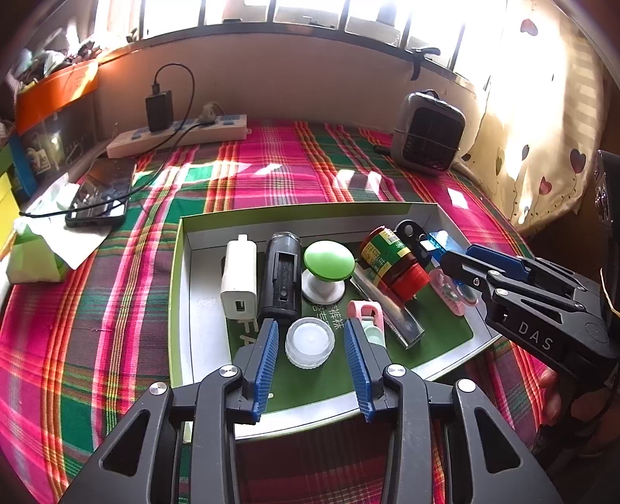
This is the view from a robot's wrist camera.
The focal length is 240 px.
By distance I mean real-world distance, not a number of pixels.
[INFO] distance the point at (188, 403) to the point at (307, 201): 217 mm
[INFO] nearest to cam (the point at (151, 227)|the point at (188, 403)): the point at (188, 403)
[INFO] the point at (153, 223) camera range: 191 mm
